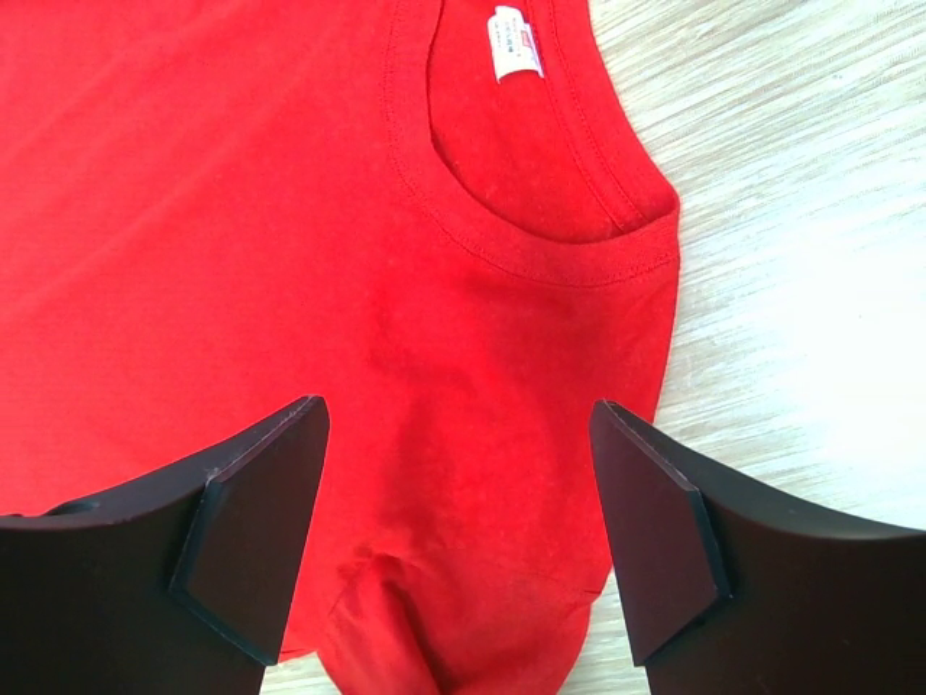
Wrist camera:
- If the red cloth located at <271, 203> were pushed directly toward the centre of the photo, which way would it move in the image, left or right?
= right
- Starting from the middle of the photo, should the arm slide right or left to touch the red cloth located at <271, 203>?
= left
